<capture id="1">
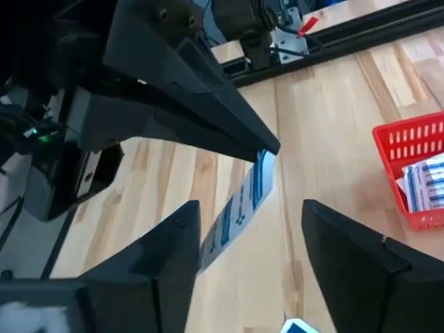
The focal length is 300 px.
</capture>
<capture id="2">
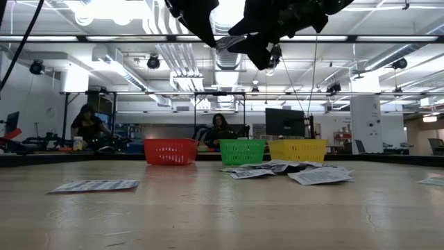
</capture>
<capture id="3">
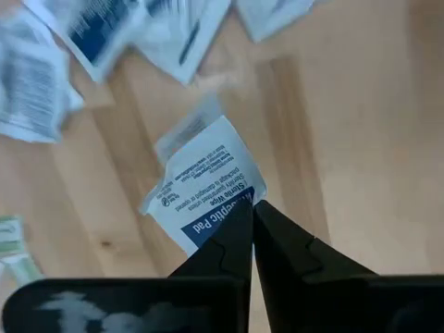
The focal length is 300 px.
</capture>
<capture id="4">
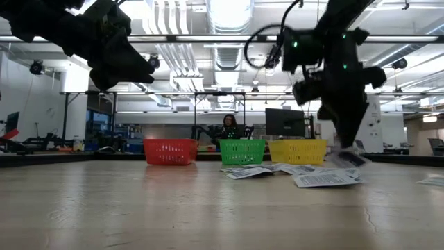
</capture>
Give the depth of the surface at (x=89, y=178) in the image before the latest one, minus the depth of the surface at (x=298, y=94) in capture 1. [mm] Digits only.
-337
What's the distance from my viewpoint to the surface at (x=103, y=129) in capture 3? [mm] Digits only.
151
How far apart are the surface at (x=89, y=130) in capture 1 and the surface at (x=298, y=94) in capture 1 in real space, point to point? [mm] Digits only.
427
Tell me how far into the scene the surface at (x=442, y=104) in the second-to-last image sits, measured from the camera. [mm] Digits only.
125
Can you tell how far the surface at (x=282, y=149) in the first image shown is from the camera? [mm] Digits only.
440
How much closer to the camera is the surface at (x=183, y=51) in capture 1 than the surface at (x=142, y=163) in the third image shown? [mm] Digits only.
22
